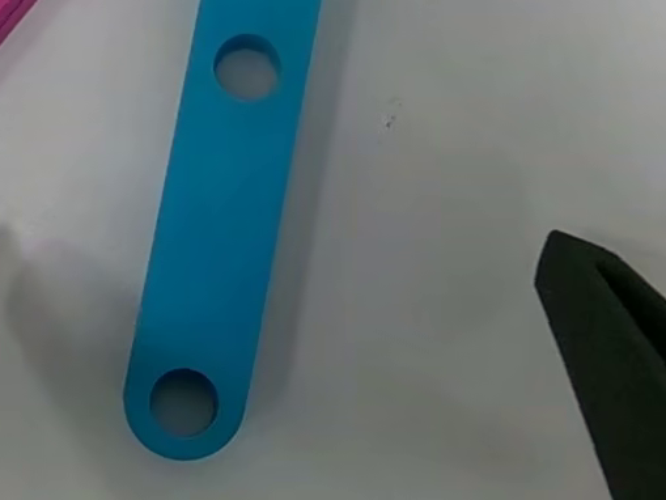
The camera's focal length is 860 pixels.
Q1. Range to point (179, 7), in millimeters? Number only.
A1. 137

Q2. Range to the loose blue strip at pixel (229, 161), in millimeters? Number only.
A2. 127

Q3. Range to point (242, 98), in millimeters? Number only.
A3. 134

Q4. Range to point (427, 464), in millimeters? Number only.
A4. 135

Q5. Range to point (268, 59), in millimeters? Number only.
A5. 135

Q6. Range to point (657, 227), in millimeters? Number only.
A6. 144

